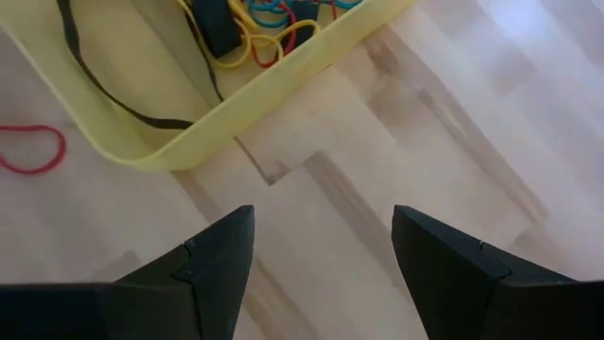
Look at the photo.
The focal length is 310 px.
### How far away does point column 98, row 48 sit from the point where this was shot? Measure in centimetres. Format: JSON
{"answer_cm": 20.3}

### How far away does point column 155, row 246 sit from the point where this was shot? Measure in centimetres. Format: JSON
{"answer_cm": 18.1}

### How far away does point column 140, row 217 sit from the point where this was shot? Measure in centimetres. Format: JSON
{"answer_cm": 18.4}

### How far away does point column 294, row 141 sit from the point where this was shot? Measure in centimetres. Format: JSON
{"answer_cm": 20.4}

